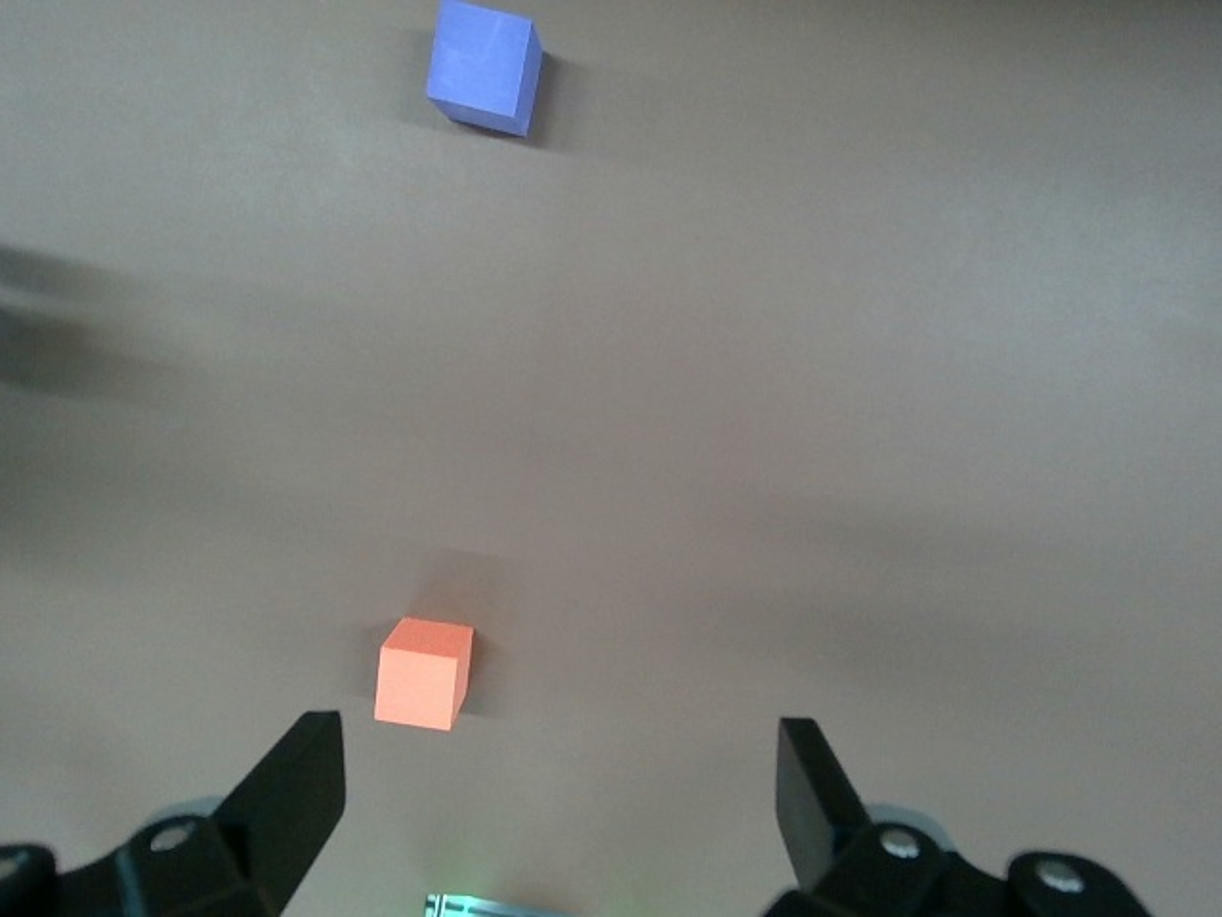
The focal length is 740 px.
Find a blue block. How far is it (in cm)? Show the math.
Pixel: (485, 65)
Endpoints: (432, 56), (536, 77)
Apparent size = sqrt((536 - 432)**2 + (77 - 56)**2) = 106 px
Actual size ~ 6.9 cm
Distance from the camera = focal length * actual size / apparent size = 740 * 6.9 / 106 = 48.2 cm
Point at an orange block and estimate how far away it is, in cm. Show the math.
Pixel: (426, 654)
Endpoints: (416, 724), (430, 622)
Apparent size = sqrt((430 - 416)**2 + (724 - 622)**2) = 103 px
Actual size ~ 8.1 cm
Distance from the camera = focal length * actual size / apparent size = 740 * 8.1 / 103 = 58.2 cm
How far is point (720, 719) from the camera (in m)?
0.636
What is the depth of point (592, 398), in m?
0.578
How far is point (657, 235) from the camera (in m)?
0.551
